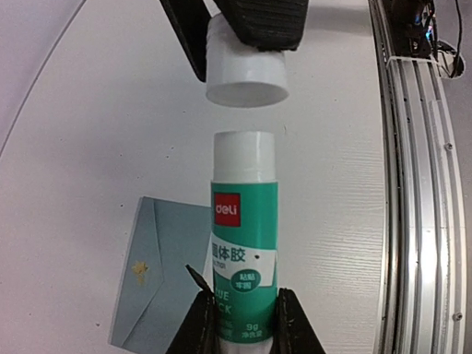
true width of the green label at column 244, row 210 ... 0.7 inches
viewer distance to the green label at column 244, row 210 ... 3.2 inches
